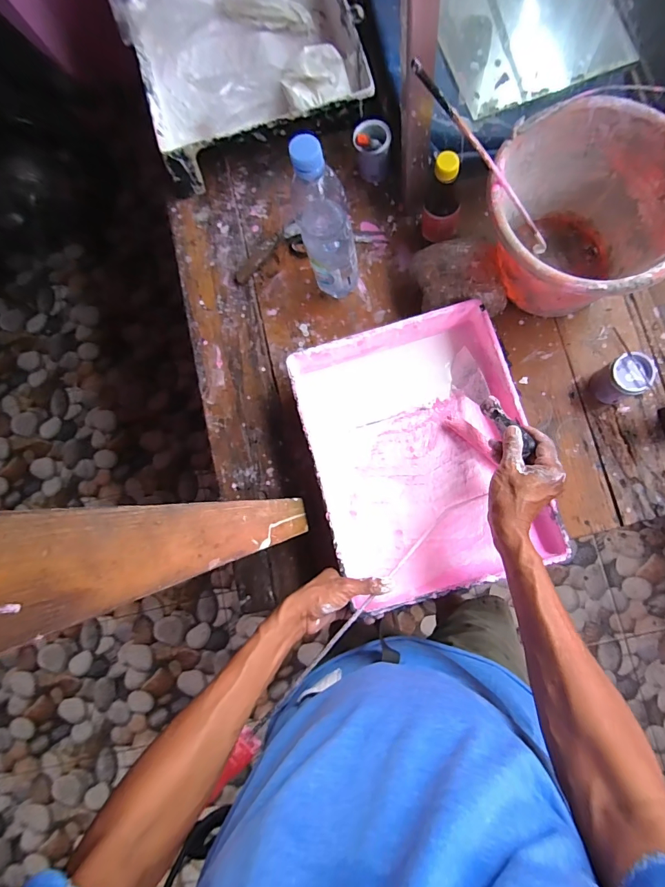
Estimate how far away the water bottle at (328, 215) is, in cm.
51.3
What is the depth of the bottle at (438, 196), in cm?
56.5
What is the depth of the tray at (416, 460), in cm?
54.2
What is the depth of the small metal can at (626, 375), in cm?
55.0
